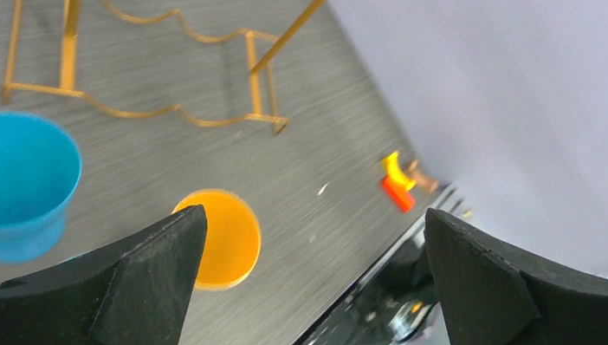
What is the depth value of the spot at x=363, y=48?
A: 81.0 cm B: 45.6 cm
A: 81.0 cm
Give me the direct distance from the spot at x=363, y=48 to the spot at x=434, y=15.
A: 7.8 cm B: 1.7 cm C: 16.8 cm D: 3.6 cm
C: 16.8 cm
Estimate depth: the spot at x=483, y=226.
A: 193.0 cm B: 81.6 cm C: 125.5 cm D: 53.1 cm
B: 81.6 cm
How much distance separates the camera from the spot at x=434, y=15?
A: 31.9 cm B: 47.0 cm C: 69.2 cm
C: 69.2 cm
